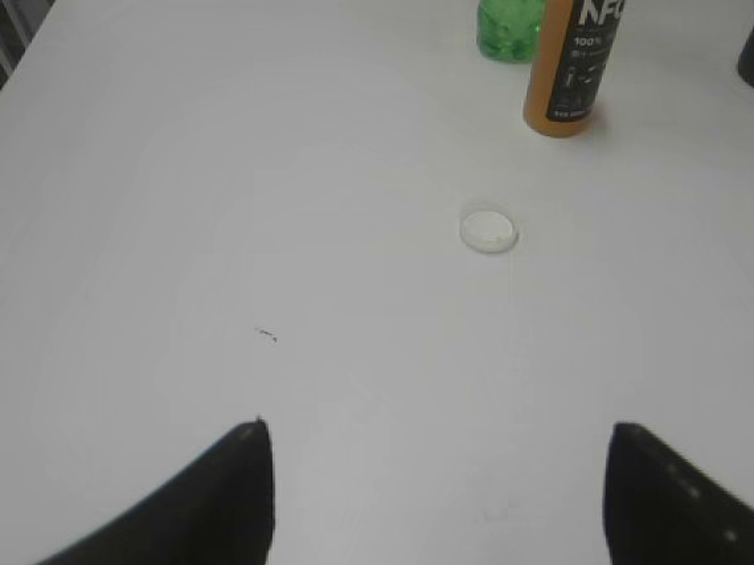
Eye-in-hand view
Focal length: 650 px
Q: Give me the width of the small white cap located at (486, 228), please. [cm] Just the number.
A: 3.8
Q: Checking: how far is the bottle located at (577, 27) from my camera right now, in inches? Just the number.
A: 16.6
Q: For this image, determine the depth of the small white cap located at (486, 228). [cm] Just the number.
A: 44.0
